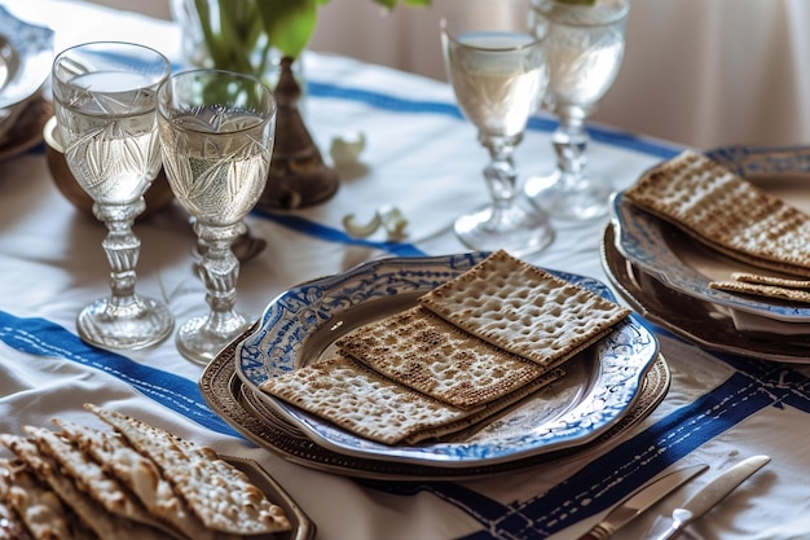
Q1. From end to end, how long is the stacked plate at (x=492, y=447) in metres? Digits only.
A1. 0.258

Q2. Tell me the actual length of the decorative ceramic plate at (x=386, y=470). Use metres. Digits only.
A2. 0.249

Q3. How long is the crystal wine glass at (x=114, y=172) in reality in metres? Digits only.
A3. 0.190

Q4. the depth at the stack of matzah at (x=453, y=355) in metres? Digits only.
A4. 0.963

